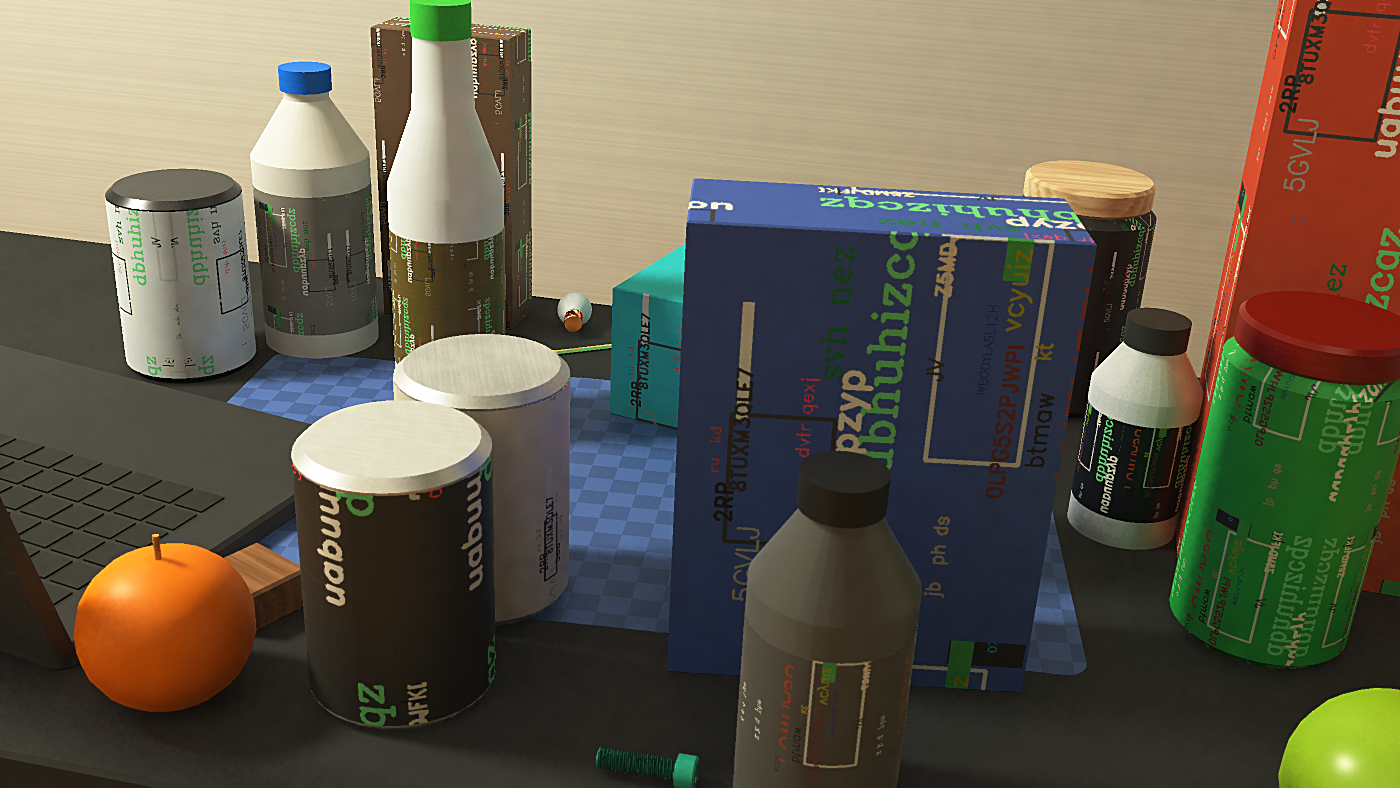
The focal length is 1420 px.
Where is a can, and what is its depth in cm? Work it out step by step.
Location: (182, 274)
Opposite edges: (171, 169), (192, 382)
Apparent span = √((192 − 171)² + (382 − 169)²) = 214 px
Actual span ≈ 12.4 cm
Distance from the camera = focal length × actual span ÷ apparent span = 1420 × 12.4 ÷ 214 = 82.3 cm
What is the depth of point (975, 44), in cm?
105.7
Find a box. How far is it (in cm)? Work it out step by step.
Location: (888, 375)
Opposite edges: (678, 425), (1062, 446)
Apparent span = √((1062 − 678)² + (446 − 425)²) = 385 px
Actual span ≈ 14.7 cm
Distance from the camera = focal length × actual span ÷ apparent span = 1420 × 14.7 ÷ 385 = 54.2 cm
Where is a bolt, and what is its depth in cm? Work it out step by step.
Location: (652, 766)
Opposite edges: (596, 764), (698, 772)
Apparent span = √((698 − 596)² + (772 − 764)²) = 102 px
Actual span ≈ 3.9 cm
Distance from the camera = focal length × actual span ÷ apparent span = 1420 × 3.9 ÷ 102 = 54.3 cm
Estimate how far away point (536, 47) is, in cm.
113.0
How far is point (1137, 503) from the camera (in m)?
0.693
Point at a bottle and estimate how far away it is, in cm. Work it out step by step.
Location: (828, 637)
Opposite edges: (744, 616), (916, 628)
Apparent span = √((916 − 744)² + (628 − 616)²) = 172 px
Actual span ≈ 5.7 cm
Distance from the camera = focal length × actual span ÷ apparent span = 1420 × 5.7 ÷ 172 = 47.1 cm
